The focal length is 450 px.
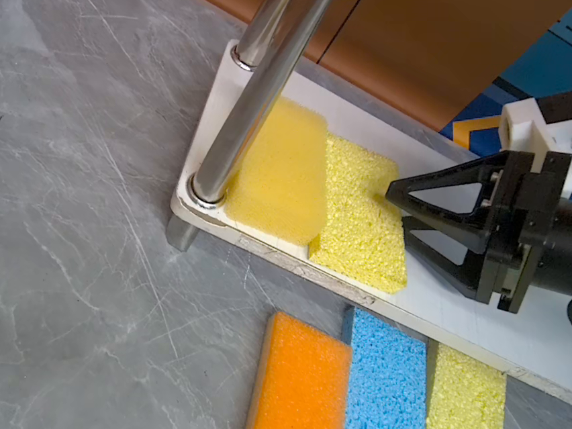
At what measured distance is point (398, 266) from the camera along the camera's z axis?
0.36 m

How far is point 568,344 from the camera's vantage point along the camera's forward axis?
45.2 centimetres

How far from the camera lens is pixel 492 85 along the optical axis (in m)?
0.67

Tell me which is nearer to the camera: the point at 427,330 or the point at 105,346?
the point at 105,346

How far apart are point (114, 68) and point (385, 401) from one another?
1.237ft

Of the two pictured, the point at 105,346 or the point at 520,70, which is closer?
the point at 105,346

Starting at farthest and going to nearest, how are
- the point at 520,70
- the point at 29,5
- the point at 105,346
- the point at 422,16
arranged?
the point at 520,70 → the point at 422,16 → the point at 29,5 → the point at 105,346

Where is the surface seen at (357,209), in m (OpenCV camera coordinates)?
(0.051, -0.002, 0.377)

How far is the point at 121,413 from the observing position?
0.904 ft

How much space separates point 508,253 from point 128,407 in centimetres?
26.7

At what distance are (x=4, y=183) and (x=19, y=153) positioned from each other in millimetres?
31

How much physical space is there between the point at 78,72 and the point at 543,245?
0.39 m

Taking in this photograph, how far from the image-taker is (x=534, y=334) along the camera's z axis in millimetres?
435

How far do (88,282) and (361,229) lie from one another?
211 mm

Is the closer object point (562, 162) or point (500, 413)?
point (562, 162)

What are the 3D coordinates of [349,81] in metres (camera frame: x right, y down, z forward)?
(0.078, -0.168, 0.679)

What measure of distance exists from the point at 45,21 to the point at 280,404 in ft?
1.29

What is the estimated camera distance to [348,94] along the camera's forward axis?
637mm

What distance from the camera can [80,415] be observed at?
0.856ft

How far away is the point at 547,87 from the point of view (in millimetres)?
671

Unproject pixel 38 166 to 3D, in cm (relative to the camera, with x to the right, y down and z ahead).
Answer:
(-20.0, -3.7, 33.7)

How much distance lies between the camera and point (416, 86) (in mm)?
677

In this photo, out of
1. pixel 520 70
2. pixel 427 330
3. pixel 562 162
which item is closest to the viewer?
pixel 562 162
